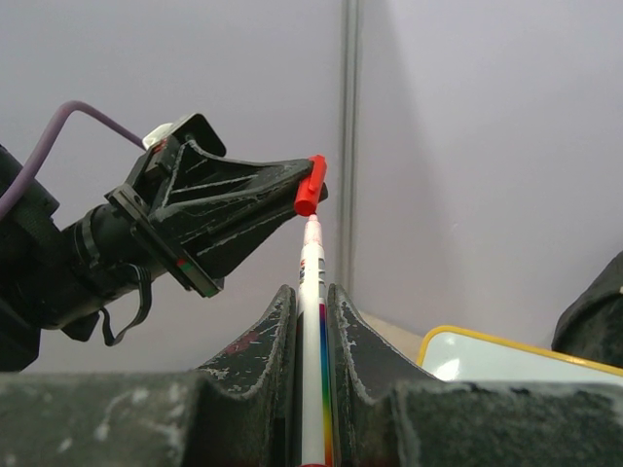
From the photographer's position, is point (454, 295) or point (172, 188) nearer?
point (172, 188)

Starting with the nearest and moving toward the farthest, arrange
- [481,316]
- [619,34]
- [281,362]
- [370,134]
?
[281,362] → [619,34] → [481,316] → [370,134]

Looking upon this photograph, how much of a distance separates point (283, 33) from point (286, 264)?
0.447 metres

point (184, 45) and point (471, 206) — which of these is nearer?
point (184, 45)

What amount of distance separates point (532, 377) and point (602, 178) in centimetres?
41.0

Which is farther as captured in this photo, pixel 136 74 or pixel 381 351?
pixel 136 74

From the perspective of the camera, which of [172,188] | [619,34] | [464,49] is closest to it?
[172,188]

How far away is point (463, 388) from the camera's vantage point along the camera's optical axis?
33mm

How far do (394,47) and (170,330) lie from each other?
0.679 meters

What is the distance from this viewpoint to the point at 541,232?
691 mm

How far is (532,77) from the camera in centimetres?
66.0

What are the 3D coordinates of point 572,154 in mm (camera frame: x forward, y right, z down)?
(640, 410, -124)

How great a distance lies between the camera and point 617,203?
609 millimetres

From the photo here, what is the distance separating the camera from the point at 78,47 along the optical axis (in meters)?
0.566

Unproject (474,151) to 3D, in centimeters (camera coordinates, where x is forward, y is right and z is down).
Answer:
(74.9, 29.5, -14.9)

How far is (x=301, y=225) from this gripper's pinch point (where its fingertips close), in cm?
75.1

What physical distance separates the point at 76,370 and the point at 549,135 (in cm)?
82.0

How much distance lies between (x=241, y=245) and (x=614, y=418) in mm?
214

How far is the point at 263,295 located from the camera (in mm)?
865

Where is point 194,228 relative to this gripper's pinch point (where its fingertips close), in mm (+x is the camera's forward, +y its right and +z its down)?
(76, -64, -24)

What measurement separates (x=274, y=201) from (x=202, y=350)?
2.097 feet

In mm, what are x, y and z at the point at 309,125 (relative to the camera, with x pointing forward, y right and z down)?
(854, -4, -219)

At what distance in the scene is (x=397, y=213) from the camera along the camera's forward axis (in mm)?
886

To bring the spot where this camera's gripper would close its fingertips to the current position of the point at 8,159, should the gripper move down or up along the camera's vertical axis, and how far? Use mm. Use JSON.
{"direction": "up", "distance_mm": 66}

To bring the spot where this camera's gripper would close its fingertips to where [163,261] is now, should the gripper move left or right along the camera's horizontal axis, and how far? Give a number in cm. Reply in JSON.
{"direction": "left", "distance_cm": 8.4}

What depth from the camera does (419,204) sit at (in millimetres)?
847

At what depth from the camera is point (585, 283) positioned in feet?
2.148
